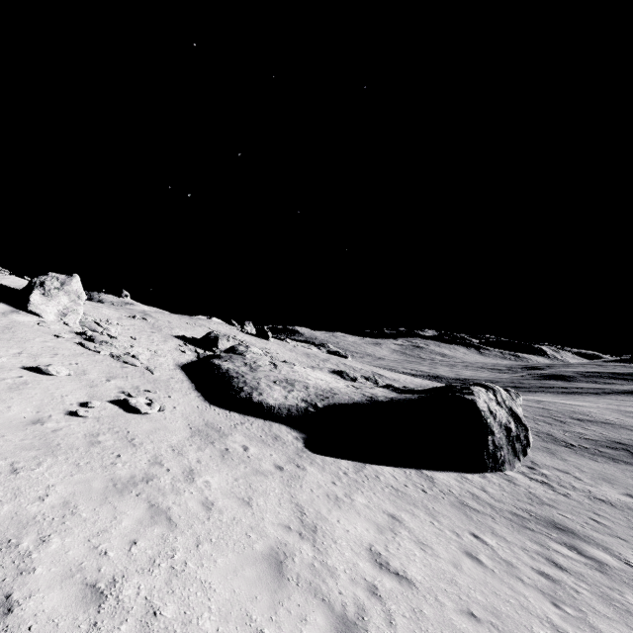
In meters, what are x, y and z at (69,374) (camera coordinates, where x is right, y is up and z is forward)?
(-10.59, -2.48, 13.58)

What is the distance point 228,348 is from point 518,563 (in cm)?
2831

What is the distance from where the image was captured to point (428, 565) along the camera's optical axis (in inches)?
306

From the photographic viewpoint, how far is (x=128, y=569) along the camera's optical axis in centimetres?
519

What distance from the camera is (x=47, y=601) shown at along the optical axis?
14.1 ft

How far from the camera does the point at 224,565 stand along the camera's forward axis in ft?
19.3

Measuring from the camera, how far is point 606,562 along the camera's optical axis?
33.9 ft

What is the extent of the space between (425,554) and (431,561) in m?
0.28

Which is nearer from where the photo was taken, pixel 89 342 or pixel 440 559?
pixel 440 559

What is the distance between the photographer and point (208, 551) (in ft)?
20.1

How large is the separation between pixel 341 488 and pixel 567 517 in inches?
423

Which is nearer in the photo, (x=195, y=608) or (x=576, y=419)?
(x=195, y=608)

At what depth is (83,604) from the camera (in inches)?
172

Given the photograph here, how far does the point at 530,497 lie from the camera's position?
51.9 feet

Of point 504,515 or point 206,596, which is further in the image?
point 504,515

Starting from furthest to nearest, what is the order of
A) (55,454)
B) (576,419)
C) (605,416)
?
(605,416) > (576,419) > (55,454)

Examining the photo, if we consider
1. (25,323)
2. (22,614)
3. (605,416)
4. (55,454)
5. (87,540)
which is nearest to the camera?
(22,614)

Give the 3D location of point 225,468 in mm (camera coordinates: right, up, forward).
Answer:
(-2952, -4898, 10211)

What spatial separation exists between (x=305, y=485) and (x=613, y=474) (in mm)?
23693

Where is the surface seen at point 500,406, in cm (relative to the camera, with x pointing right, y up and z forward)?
(1315, -645, 2256)

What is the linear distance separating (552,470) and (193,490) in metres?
24.0

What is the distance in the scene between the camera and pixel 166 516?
6.86 m

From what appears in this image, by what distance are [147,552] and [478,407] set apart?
63.6 feet
